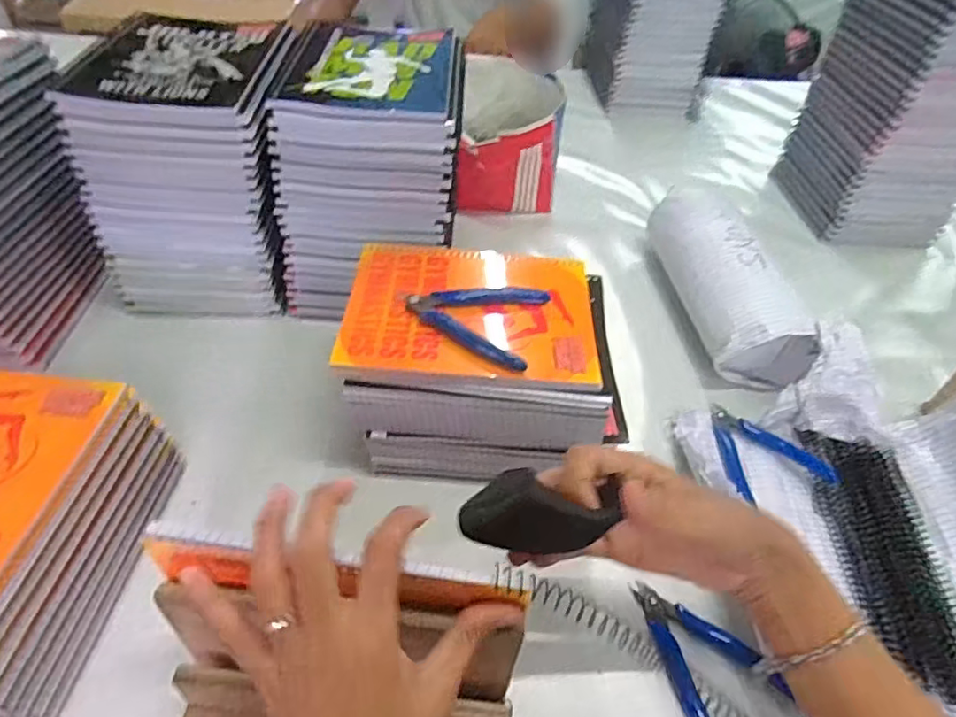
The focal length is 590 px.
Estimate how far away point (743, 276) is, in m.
0.626
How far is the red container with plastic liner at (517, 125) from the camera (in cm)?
82.8
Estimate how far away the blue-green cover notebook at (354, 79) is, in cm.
56.2
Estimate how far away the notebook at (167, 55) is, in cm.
53.9
